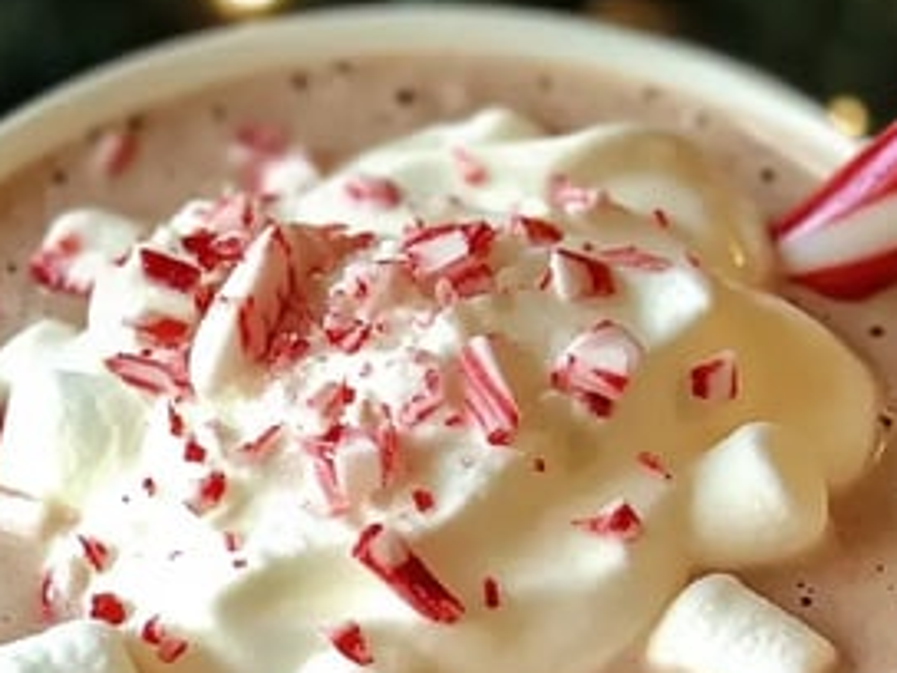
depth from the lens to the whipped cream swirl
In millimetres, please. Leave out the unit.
297
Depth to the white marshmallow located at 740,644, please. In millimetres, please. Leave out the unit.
295
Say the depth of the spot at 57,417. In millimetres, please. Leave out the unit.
304
